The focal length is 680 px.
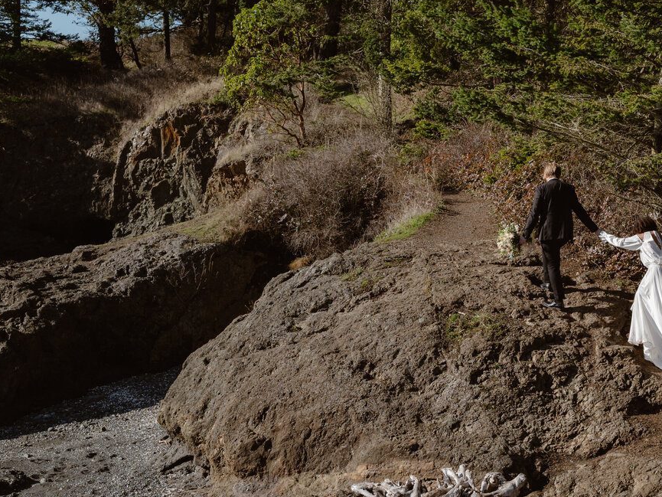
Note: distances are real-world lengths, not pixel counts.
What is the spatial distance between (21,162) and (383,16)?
619 inches

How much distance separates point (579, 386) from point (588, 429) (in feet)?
1.48

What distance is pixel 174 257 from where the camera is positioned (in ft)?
44.0

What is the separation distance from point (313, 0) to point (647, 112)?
1074 centimetres

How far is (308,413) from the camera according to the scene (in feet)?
24.1

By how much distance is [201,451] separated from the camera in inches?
323

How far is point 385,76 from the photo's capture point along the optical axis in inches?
553

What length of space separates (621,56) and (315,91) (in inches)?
479

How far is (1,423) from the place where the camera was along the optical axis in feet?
35.2

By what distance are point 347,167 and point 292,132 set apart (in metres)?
4.43

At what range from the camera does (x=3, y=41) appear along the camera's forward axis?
28262 millimetres

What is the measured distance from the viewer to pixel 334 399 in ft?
24.2

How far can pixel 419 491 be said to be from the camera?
5.65 meters

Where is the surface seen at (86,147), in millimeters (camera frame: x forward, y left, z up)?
(25081, 9112, 3775)

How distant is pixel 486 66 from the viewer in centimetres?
949

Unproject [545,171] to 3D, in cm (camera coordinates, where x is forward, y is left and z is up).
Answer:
(760, -242, 87)

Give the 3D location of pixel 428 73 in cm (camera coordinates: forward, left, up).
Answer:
(1316, -192, 344)

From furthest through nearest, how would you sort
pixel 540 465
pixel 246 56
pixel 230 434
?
pixel 246 56
pixel 230 434
pixel 540 465

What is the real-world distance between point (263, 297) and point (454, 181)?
5.22m

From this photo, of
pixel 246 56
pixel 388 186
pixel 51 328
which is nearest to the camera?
pixel 51 328

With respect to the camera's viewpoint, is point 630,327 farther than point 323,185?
No

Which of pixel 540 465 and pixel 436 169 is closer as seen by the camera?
pixel 540 465

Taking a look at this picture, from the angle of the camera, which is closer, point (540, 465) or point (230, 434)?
point (540, 465)
